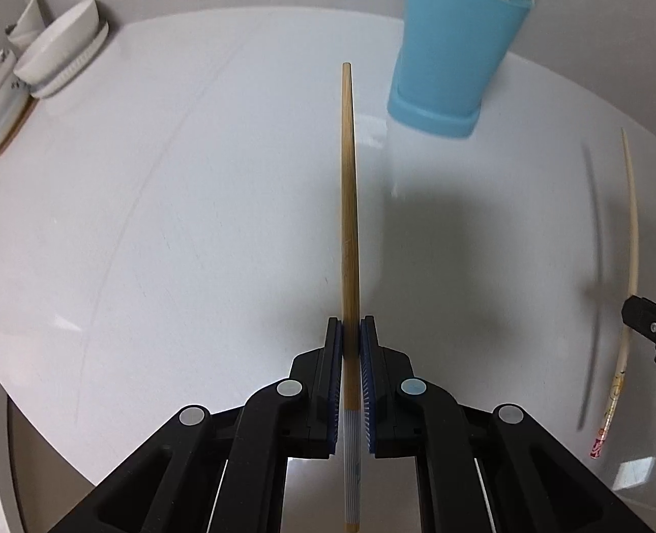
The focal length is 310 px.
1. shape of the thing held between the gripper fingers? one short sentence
It's a long, thin, straight stick that tapers toward the far end.
2. does pixel <183, 349> exceed 12 cm in distance from the camera
Yes.
3. Range to pixel <216, 382>?
17.2 cm.
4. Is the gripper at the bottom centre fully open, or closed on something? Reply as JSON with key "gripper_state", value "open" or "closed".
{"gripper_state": "closed"}
5. Which is at a greater distance from the camera, pixel <583, 116> or the blue holder at <453, 48>?
Pixel <583, 116>.
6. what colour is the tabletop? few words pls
Glossy white
